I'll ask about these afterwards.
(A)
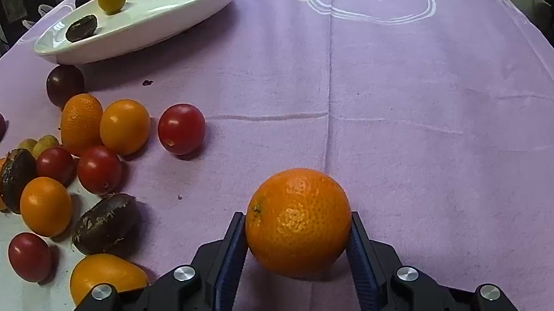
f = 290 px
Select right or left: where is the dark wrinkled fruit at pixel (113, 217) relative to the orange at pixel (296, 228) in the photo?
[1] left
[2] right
[1]
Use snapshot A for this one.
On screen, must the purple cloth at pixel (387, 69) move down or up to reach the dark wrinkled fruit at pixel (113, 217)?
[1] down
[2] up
[1]
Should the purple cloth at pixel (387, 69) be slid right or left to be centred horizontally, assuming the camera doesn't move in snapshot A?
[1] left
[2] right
[1]
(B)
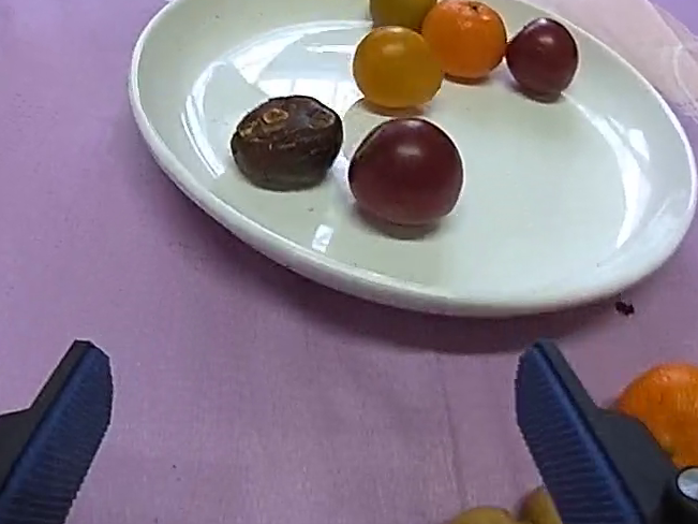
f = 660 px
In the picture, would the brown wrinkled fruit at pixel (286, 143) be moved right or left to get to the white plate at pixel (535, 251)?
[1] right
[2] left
[1]
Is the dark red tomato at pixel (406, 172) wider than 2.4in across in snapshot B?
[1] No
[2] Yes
[1]
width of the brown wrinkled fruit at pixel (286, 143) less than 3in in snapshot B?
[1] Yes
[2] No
[1]
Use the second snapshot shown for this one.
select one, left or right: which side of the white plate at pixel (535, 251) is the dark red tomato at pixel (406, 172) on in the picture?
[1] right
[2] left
[2]
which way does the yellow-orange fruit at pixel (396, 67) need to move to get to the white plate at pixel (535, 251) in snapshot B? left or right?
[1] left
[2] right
[2]
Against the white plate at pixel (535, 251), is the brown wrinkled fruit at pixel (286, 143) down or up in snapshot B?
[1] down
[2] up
[2]
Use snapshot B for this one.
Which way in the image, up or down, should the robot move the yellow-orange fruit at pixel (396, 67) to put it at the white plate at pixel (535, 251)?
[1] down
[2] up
[1]
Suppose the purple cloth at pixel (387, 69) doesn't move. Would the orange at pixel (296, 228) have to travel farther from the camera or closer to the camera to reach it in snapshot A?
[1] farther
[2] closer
[1]
